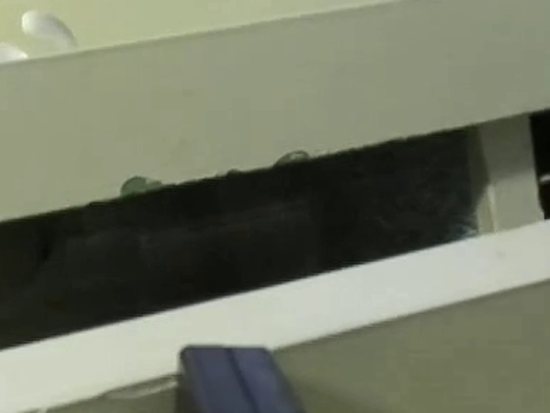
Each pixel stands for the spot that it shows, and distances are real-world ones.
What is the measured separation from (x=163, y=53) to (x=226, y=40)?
0.83 inches

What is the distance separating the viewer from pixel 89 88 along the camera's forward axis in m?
0.296

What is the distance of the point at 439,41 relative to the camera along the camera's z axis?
0.355 m

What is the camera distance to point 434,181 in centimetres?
42.8

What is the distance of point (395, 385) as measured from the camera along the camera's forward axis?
0.633 feet

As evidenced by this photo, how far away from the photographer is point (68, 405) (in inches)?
6.53

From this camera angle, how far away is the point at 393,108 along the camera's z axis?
0.347 metres

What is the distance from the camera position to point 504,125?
1.325 ft

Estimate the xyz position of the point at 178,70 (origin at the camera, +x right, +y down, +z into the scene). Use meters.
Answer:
(-0.029, -0.040, 0.311)

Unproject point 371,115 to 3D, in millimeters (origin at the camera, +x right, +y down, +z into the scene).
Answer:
(28, -28, 343)

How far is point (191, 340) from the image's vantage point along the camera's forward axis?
18.5 centimetres

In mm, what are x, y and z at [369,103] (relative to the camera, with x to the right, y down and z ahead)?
(28, -31, 343)

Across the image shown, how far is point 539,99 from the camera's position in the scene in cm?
37.3
